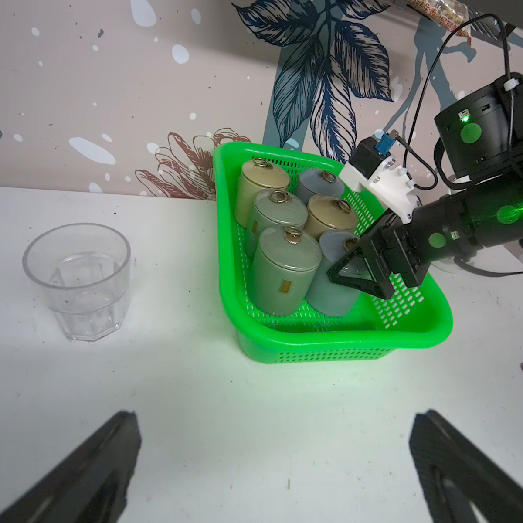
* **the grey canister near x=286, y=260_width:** 7.1 centimeters
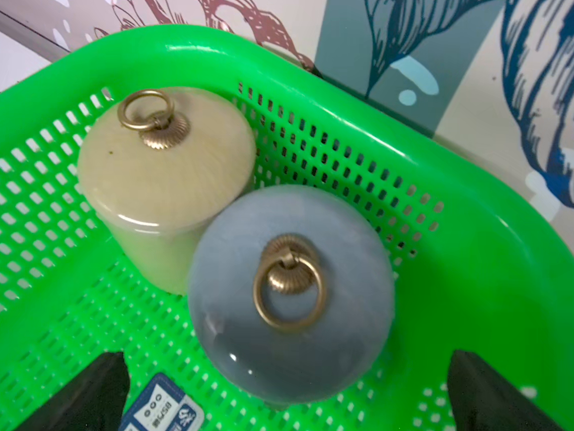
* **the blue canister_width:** 7.6 centimeters
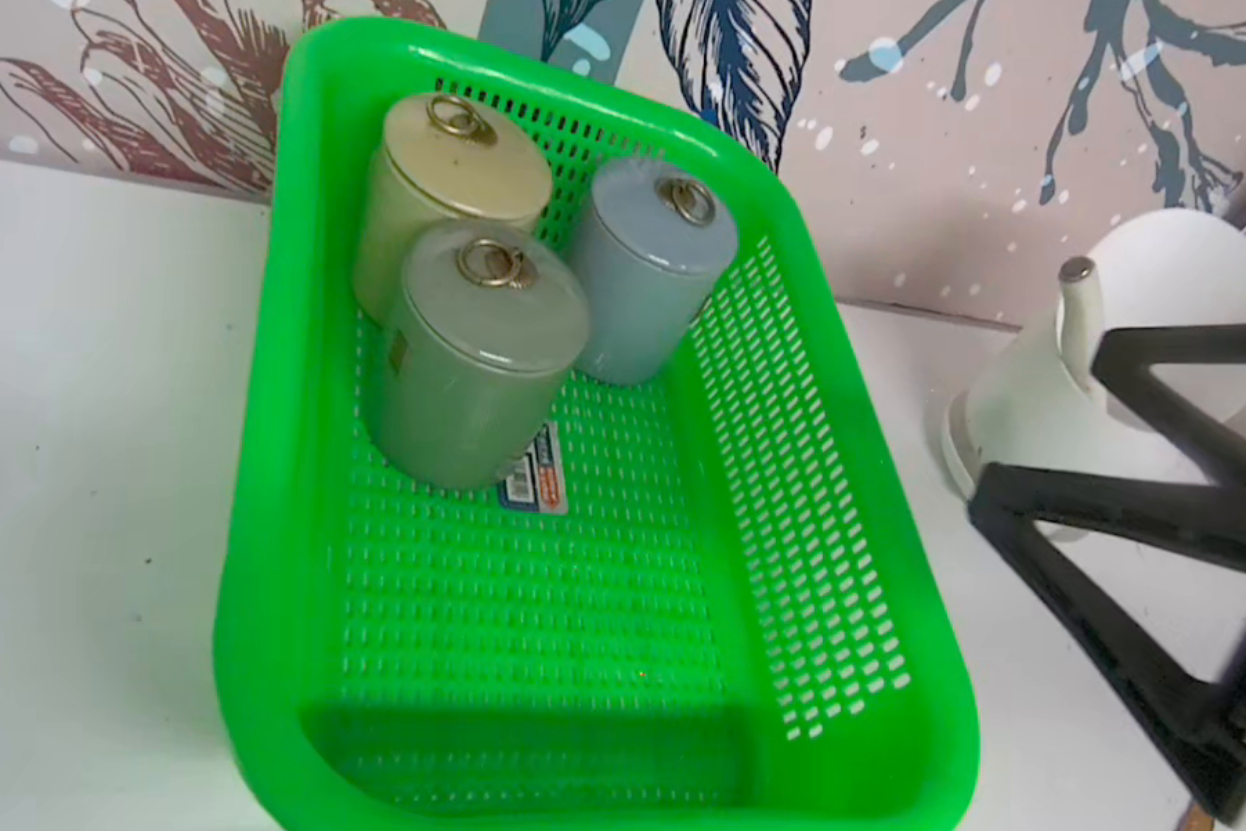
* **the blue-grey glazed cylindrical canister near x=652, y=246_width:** 7.2 centimeters
